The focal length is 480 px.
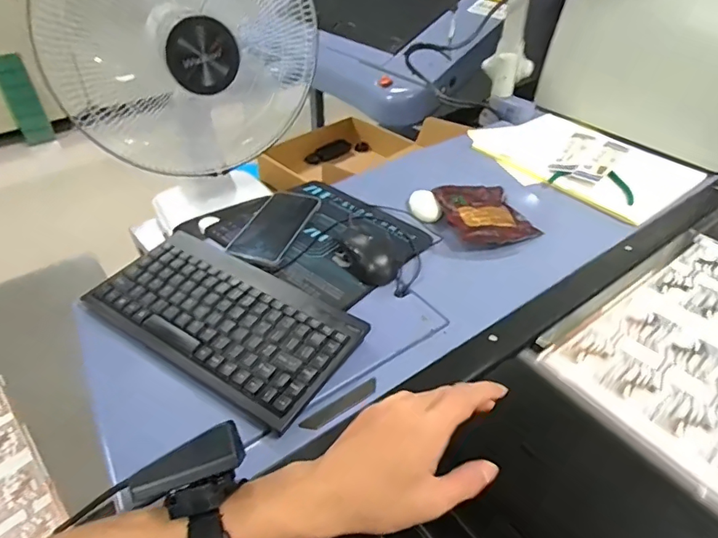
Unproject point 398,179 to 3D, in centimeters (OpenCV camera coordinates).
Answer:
(6.6, -15.0, 80.5)

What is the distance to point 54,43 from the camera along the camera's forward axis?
0.841 metres

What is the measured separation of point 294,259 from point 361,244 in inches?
3.51

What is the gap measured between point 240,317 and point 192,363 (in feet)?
0.228

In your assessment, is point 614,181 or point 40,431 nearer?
point 614,181

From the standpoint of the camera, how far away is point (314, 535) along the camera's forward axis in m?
0.309

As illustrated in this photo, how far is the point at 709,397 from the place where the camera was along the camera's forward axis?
1.552ft

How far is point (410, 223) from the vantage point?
710 mm

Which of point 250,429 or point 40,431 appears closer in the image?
point 250,429

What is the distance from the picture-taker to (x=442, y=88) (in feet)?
5.048

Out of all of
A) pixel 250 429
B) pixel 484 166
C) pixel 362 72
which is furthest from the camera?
pixel 362 72

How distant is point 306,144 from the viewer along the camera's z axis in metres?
1.411

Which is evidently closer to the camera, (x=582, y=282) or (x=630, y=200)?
(x=582, y=282)

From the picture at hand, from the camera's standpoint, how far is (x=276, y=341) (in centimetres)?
48.4

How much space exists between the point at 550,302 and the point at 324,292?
0.271 metres

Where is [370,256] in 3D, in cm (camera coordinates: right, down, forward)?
(1.4, -1.6, 59.9)

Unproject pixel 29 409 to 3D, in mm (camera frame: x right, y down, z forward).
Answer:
(-592, 252, 864)

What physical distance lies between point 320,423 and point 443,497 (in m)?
0.149

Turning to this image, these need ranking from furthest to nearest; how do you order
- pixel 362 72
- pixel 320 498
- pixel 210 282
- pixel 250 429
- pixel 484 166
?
pixel 362 72
pixel 484 166
pixel 210 282
pixel 250 429
pixel 320 498

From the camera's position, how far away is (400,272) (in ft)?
1.974

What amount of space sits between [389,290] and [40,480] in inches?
22.36

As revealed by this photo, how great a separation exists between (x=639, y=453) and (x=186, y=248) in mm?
525

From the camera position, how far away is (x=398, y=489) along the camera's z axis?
0.315 m
